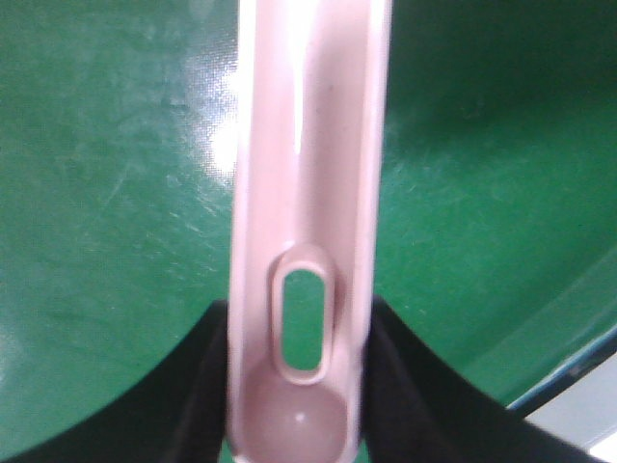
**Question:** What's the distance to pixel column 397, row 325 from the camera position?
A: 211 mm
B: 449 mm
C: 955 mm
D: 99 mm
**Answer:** D

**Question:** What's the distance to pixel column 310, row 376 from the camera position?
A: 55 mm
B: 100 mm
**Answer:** B

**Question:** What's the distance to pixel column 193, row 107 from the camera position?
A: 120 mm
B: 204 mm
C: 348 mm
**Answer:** B

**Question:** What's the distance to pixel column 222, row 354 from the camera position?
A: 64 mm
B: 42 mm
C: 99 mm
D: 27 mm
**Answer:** C

